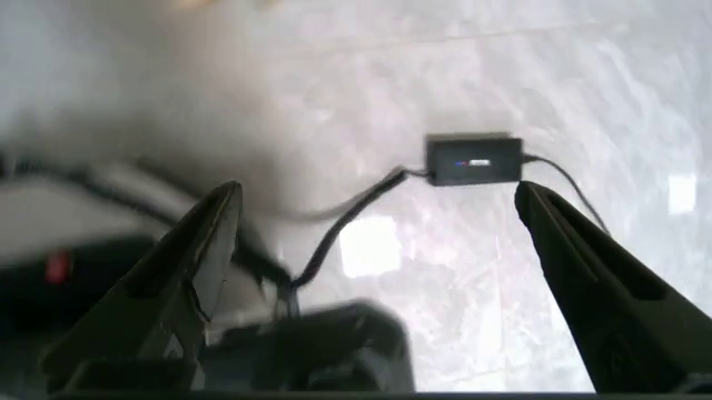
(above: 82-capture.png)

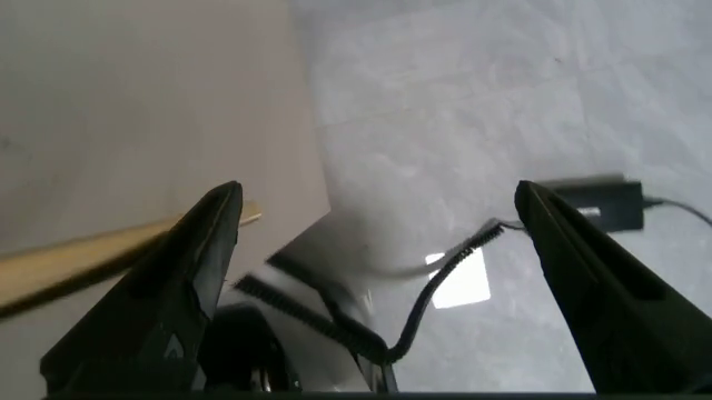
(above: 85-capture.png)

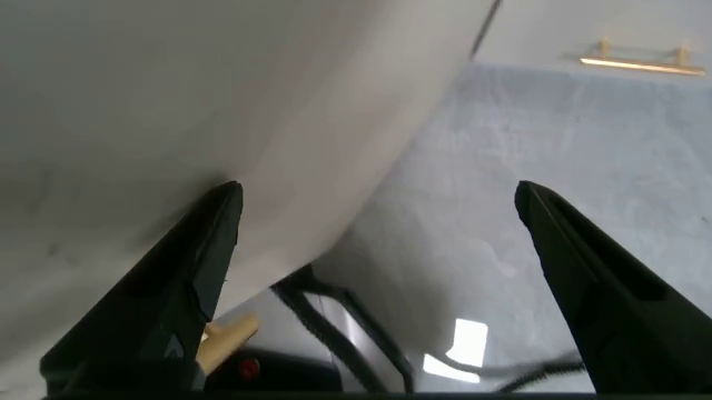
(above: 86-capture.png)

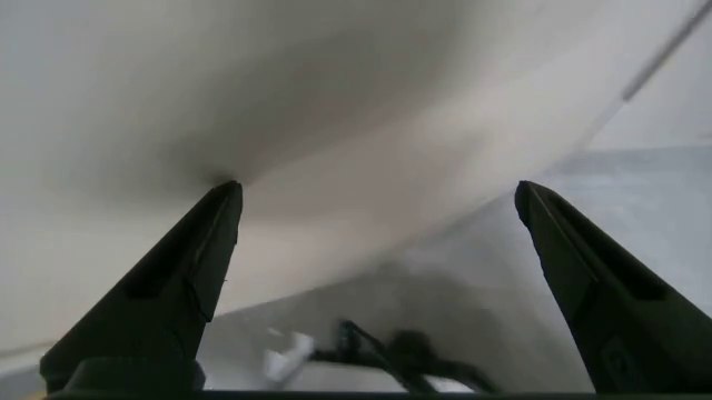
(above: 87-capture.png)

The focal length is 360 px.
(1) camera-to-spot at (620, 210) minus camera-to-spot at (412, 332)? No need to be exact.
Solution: approximately -106 mm
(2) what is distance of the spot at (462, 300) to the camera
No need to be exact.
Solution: approximately 671 mm
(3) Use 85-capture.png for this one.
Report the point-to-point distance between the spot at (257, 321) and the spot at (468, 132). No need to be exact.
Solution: approximately 527 mm
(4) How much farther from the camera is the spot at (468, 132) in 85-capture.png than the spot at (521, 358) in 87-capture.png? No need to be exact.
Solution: 108 mm
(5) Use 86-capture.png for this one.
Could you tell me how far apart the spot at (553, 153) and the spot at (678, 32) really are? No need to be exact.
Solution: approximately 293 mm
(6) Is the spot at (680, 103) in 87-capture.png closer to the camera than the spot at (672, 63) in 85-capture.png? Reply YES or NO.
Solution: YES
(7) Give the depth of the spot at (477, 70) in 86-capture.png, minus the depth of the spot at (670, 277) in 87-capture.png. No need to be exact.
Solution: 143 mm
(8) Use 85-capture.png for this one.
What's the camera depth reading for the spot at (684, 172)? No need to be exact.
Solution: approximately 690 mm
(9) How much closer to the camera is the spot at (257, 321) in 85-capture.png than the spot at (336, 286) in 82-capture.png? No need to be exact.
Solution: 259 mm
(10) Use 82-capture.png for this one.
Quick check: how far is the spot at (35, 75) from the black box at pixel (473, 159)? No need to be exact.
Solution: approximately 850 mm
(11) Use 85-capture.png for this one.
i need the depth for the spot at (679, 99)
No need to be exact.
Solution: approximately 689 mm
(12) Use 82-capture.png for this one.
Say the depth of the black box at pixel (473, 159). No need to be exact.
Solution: approximately 753 mm
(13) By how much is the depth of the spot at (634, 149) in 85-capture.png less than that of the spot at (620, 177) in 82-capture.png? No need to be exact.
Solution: 146 mm
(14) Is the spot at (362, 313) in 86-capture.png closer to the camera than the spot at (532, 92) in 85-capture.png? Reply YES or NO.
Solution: YES
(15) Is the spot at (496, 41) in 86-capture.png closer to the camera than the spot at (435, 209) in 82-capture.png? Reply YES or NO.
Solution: YES
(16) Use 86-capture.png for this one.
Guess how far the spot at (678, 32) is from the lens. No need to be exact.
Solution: approximately 430 mm
